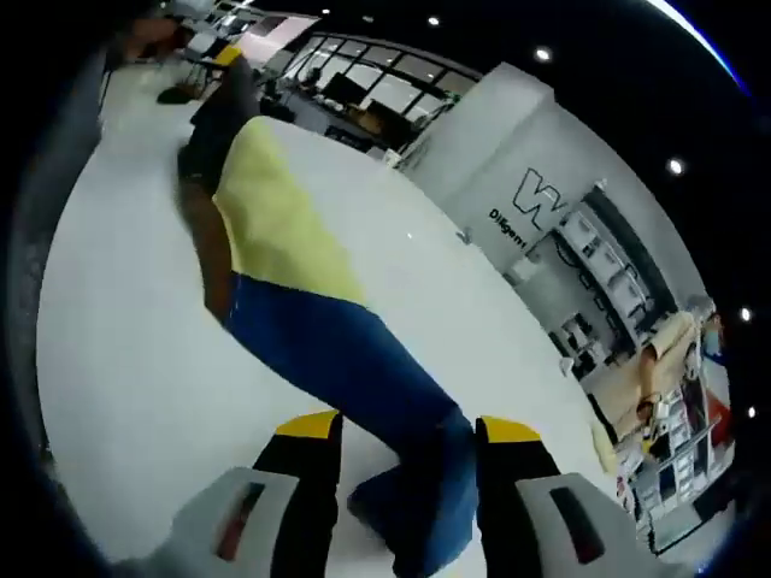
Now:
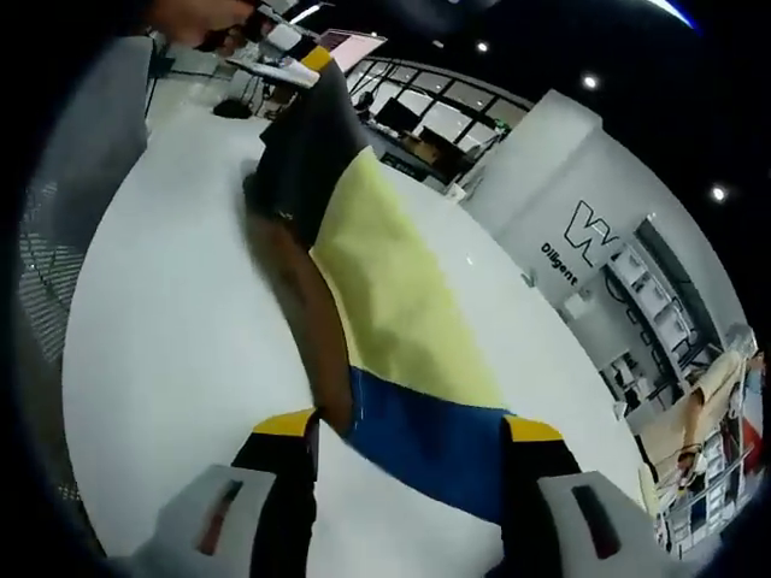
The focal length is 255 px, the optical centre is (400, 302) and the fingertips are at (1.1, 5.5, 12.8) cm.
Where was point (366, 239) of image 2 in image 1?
[249, 182]
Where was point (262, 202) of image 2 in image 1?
[184, 169]
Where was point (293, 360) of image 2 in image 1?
[196, 281]
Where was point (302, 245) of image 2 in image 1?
[208, 195]
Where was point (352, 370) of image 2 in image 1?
[233, 274]
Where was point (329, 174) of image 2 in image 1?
[227, 139]
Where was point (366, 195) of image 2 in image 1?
[251, 150]
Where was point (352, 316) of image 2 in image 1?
[237, 237]
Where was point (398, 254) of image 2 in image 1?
[270, 190]
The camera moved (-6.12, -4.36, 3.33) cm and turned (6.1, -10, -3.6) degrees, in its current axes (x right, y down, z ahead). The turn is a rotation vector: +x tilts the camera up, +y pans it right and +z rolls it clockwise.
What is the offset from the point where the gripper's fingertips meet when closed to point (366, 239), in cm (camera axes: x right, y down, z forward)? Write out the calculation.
In image 1: (249, 182)
Lens distortion: too large to triangulate
Estimated depth ≈ 16.3 cm
Right of the camera ≈ -2.2 cm
Down from the camera ≈ -4.2 cm
Offset = (right, down, depth) − fingertips = (-2.2, -4.2, 16.3) − (1.1, 5.5, 12.8) = (-3.3, -9.7, 3.5) cm
Would closing now pinch that exact spot? no
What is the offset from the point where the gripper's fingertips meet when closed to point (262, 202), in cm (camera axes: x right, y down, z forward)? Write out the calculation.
In image 1: (184, 169)
Lens distortion: too large to triangulate
Estimated depth ≈ 22.2 cm
Right of the camera ≈ -14.4 cm
Down from the camera ≈ -10.4 cm
Offset = (right, down, depth) − fingertips = (-14.4, -10.4, 22.2) − (1.1, 5.5, 12.8) = (-15.5, -15.9, 9.4) cm
Would closing now pinch that exact spot? no
